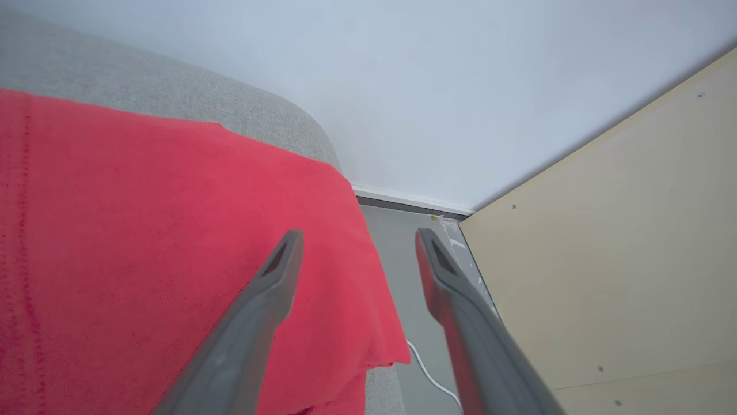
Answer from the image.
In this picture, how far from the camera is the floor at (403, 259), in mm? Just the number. 788
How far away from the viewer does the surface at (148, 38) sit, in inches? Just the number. 13.2
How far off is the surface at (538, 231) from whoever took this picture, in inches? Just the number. 32.8
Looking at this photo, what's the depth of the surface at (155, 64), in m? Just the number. 0.247
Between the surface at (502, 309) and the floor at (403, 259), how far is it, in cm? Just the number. 39.5
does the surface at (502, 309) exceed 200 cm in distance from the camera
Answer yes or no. no
